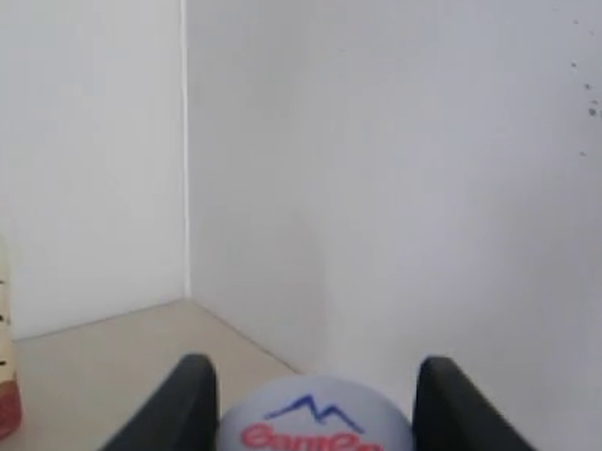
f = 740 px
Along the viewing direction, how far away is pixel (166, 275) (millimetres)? The camera is 893 millimetres from pixel (166, 275).
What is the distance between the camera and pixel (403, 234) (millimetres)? Looks like 608 millimetres.
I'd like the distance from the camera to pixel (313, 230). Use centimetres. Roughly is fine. The camera is 70 centimetres from pixel (313, 230).
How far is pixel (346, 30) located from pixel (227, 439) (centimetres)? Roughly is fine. Best guess: 55 centimetres.
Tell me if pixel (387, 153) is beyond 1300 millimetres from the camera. nope
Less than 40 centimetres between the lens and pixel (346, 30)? nope
